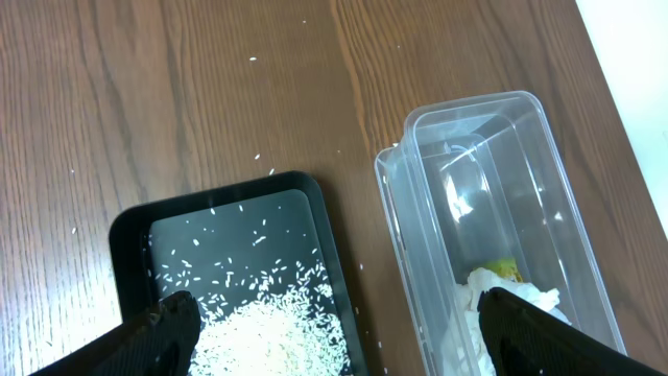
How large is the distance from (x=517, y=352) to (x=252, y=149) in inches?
12.55

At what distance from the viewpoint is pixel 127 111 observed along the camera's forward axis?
13.51 inches

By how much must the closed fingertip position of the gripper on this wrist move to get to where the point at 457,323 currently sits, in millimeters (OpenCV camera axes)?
(92, 67, 158)

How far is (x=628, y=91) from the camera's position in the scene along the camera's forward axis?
428 mm

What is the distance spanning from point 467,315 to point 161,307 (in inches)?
12.26

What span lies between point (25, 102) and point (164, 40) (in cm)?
14.5

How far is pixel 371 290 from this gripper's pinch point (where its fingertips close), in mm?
265

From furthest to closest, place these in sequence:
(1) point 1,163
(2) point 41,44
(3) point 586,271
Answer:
(2) point 41,44
(1) point 1,163
(3) point 586,271

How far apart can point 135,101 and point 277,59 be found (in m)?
0.155

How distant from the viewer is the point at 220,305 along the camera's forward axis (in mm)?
321

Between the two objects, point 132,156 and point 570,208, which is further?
point 132,156

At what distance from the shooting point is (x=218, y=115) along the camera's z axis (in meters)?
0.357

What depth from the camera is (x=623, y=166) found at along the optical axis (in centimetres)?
42.9

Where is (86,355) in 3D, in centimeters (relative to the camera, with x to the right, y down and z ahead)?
(-4.6, 3.1, 6.2)

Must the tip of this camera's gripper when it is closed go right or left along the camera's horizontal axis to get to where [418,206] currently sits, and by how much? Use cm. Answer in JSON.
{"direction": "right", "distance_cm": 6.7}

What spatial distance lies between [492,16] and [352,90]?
22.5cm

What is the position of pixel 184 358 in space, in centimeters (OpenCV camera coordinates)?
(-4.1, 4.6, 9.1)

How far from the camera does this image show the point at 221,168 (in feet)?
1.140

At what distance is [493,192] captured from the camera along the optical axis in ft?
1.268

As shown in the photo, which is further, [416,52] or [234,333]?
[416,52]

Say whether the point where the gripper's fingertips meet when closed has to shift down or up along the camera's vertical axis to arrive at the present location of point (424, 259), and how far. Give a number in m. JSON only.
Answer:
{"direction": "down", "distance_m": 0.036}

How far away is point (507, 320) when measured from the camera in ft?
0.258

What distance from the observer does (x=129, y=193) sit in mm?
329

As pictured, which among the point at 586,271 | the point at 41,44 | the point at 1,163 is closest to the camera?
the point at 586,271

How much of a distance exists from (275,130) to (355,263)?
0.165 metres

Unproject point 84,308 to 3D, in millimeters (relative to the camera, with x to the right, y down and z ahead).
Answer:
(-229, 109, 304)

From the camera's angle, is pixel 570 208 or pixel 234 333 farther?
pixel 234 333
